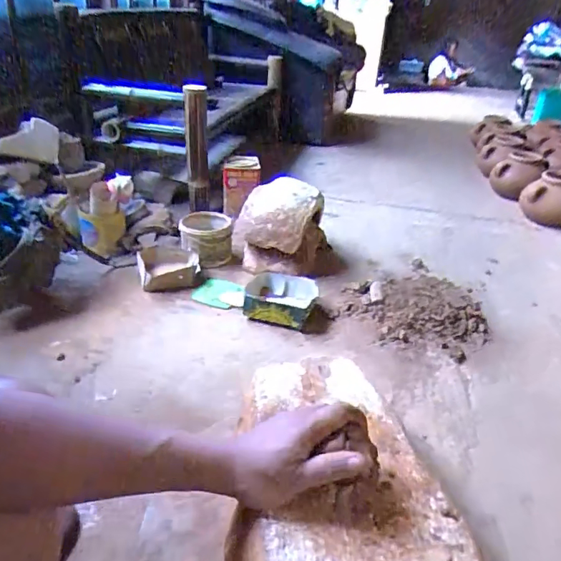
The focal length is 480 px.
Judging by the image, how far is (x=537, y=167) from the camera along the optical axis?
7.237 ft

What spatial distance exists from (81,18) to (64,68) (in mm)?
225

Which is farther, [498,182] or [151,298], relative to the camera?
[498,182]

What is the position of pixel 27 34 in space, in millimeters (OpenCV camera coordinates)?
(-925, -898, 1738)

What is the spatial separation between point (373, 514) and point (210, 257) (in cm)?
120.8

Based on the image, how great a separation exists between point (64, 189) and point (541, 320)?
1.52m

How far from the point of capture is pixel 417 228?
207.6 centimetres

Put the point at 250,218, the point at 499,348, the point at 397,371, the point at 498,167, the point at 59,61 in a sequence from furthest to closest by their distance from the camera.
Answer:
the point at 498,167 → the point at 59,61 → the point at 250,218 → the point at 499,348 → the point at 397,371

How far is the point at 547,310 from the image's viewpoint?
4.776ft

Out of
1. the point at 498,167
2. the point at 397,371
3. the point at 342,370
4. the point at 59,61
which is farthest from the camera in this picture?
the point at 498,167

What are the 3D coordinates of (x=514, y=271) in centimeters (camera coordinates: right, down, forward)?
(79.9, -3.1, 162.5)

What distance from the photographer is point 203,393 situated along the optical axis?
1128 millimetres

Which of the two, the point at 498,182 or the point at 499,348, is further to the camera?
the point at 498,182

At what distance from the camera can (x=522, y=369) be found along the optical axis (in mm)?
1210

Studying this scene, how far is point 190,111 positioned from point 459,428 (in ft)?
4.08

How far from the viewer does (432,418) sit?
104.2 cm

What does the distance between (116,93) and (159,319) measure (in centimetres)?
89.6

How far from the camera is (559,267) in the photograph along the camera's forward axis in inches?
65.36

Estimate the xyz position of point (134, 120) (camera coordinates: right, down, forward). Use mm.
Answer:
(-520, -569, 1691)

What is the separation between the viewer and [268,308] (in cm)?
131.4

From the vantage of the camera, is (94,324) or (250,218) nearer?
(94,324)

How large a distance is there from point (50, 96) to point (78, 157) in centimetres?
30.0

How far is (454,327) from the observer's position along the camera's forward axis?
1313mm
